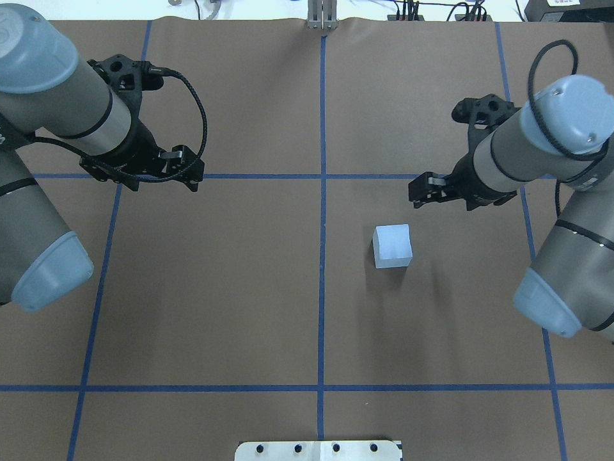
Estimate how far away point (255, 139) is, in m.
0.930
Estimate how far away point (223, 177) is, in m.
0.897
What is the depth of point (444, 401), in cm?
75.6
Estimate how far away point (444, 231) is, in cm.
85.9
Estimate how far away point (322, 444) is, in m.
0.703
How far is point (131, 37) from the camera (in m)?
1.021
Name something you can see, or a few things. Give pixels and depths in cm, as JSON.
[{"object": "grey aluminium post", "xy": [322, 15], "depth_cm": 99.1}]
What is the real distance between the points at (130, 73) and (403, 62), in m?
0.644
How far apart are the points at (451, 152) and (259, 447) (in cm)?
65.8
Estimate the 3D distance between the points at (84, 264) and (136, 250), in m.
0.421
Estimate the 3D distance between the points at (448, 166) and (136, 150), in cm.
60.4
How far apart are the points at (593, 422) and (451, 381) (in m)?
0.241
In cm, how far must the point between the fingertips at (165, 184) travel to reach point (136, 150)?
15.4
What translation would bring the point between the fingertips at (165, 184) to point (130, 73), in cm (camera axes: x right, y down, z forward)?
1.2, -11.8, -14.0
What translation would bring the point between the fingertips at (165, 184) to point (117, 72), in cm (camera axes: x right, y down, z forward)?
-0.4, -11.9, -14.0
